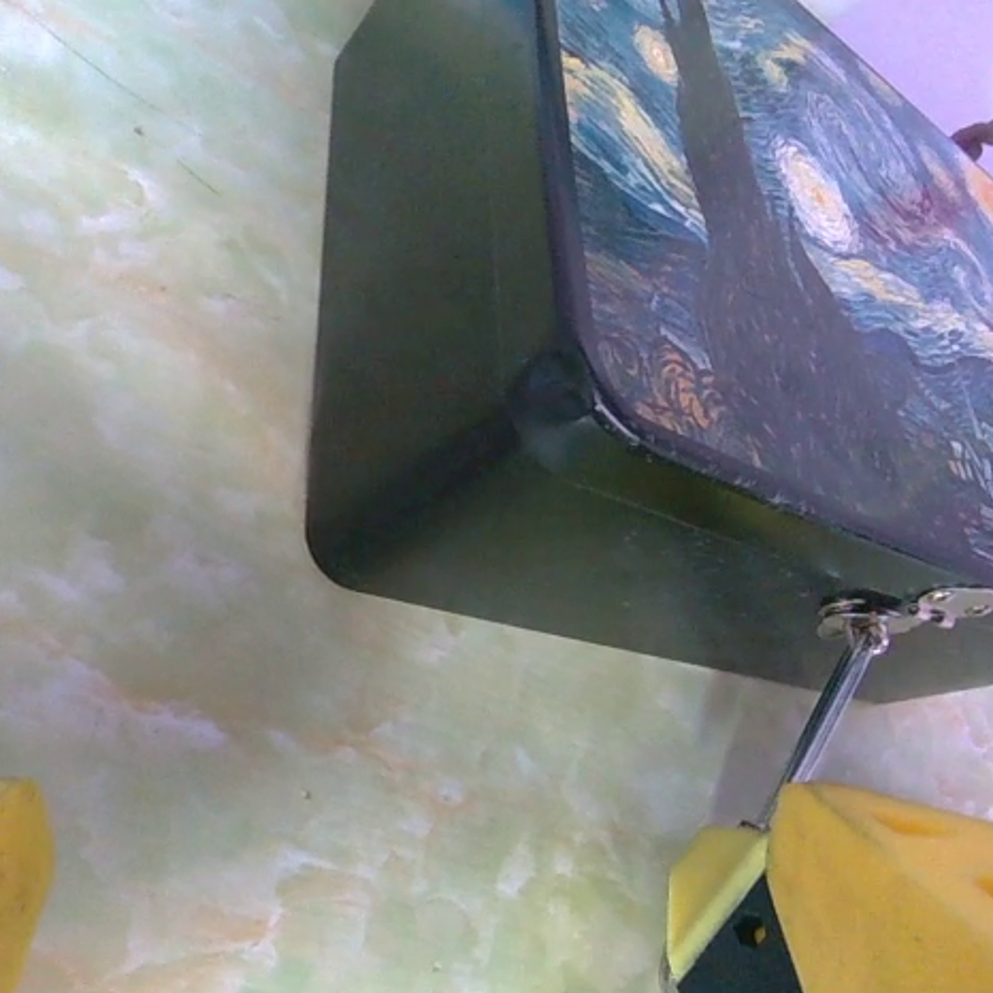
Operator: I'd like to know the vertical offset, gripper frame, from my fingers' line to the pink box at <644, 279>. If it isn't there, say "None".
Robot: None
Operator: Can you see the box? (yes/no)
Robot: Yes
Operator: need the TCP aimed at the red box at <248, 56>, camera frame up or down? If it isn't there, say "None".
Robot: None
